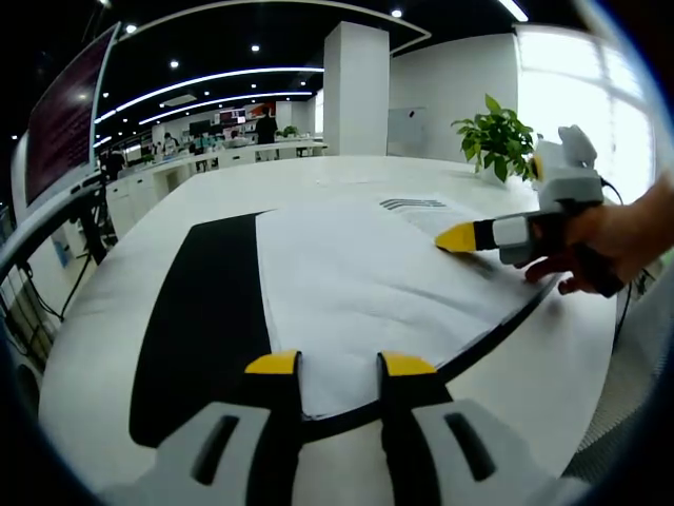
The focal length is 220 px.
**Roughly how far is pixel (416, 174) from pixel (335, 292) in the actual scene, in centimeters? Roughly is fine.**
Close to 62 centimeters.

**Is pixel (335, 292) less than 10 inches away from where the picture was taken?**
yep

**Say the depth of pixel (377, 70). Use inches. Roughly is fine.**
Close to 85 inches.

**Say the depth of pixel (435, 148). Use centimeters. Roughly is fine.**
Its depth is about 265 centimeters.

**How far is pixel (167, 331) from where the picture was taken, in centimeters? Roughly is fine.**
About 13 centimeters from the camera.

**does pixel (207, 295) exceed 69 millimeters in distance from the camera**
yep

